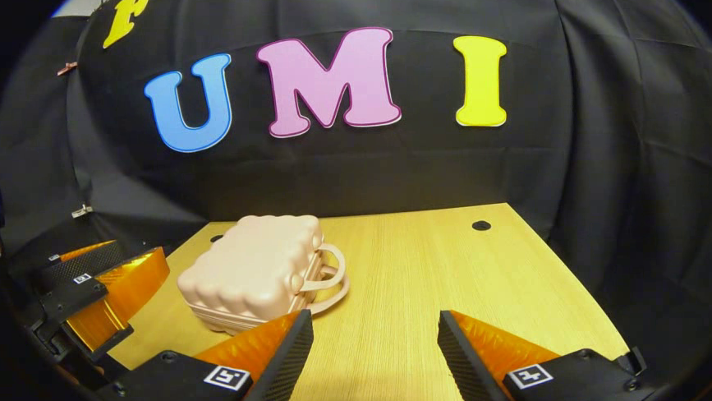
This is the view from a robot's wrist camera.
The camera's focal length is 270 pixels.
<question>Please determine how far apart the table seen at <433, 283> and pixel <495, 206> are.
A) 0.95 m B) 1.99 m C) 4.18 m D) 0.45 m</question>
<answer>D) 0.45 m</answer>
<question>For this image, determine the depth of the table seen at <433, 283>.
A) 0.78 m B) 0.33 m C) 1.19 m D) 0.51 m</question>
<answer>D) 0.51 m</answer>
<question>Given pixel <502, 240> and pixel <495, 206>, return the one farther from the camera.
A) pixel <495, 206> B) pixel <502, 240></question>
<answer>A) pixel <495, 206></answer>
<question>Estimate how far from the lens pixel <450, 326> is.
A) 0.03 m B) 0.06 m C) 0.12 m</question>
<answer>C) 0.12 m</answer>
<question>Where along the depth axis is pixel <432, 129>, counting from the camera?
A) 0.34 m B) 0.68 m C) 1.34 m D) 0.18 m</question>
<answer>B) 0.68 m</answer>
